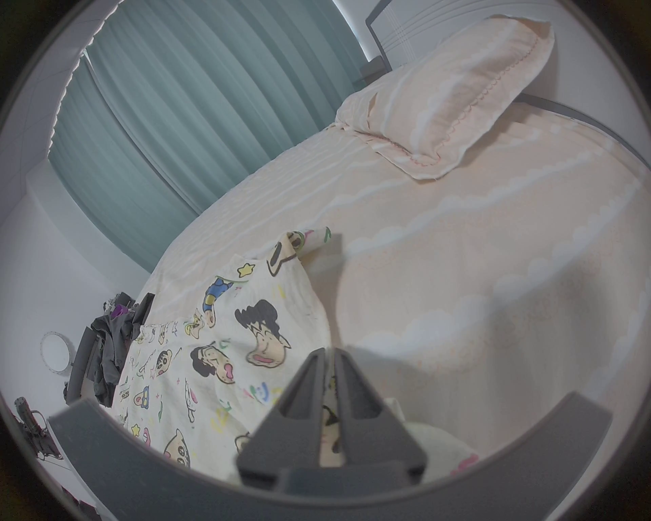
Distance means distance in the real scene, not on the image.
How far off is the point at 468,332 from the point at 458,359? 14 millimeters
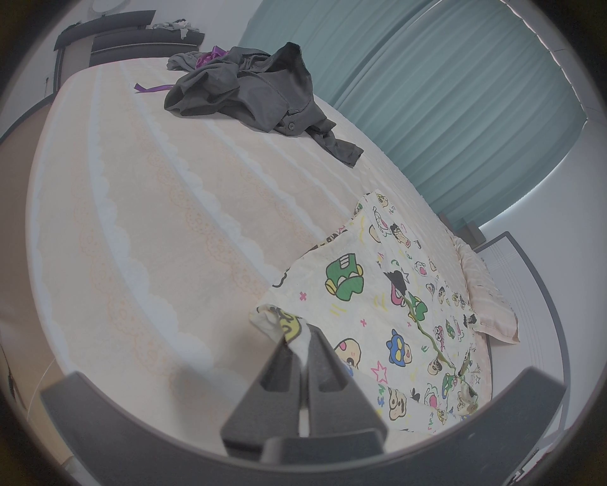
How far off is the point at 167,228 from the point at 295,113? 297 millimeters
